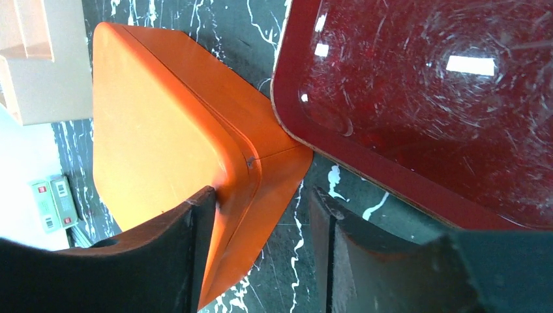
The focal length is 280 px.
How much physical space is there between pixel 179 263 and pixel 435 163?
0.126 meters

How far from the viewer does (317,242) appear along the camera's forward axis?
12.8 centimetres

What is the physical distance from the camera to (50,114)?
38.0cm

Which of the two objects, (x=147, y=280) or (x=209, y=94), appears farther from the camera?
(x=209, y=94)

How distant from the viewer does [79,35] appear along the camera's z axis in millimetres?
376

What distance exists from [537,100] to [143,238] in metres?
0.152

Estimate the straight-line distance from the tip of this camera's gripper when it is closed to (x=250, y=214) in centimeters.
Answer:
2.2

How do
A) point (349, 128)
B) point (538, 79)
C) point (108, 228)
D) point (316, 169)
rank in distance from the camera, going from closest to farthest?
1. point (538, 79)
2. point (349, 128)
3. point (316, 169)
4. point (108, 228)

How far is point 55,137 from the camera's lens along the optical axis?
2.030 feet

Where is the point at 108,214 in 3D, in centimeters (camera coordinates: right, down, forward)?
(-30.4, 9.9, 50.7)

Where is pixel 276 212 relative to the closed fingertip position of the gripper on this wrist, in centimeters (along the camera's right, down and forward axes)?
(0.7, 2.0, 5.1)

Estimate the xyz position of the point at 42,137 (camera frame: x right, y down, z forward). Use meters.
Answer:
(-0.526, -0.048, 0.625)

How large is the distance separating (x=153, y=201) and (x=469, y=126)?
200mm

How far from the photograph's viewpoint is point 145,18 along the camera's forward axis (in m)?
0.279

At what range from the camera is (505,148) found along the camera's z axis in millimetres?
121

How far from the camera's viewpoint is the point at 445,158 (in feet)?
0.451

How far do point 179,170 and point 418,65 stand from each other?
14.1 centimetres

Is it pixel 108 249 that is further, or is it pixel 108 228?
pixel 108 228

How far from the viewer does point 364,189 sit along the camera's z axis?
172 millimetres

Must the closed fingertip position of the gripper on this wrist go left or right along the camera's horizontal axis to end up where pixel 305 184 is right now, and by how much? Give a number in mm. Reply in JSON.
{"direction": "right", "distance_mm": 28}

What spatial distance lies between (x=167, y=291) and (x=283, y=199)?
4.62 inches

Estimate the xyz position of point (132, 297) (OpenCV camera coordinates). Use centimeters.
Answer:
(-3.2, 3.1, 6.2)

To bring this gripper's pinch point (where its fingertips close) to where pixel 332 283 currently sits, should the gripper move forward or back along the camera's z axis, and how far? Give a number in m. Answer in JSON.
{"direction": "back", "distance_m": 0.052}

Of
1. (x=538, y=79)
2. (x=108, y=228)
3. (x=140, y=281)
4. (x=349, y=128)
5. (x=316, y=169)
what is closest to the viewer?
(x=140, y=281)

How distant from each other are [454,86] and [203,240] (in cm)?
13.2

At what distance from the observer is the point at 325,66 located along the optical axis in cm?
16.6
